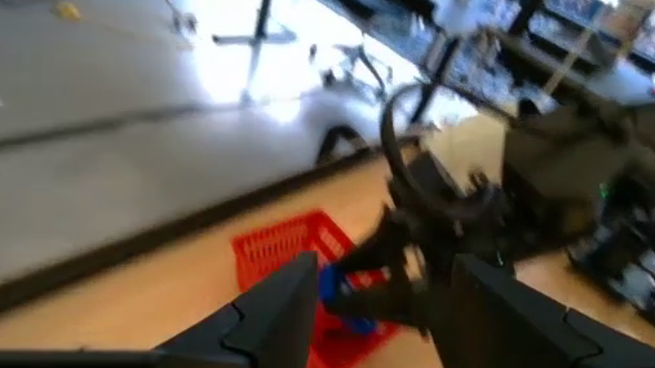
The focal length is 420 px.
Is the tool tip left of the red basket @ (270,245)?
no
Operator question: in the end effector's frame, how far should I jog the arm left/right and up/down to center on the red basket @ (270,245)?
left by 8.3 cm / down by 12.7 cm
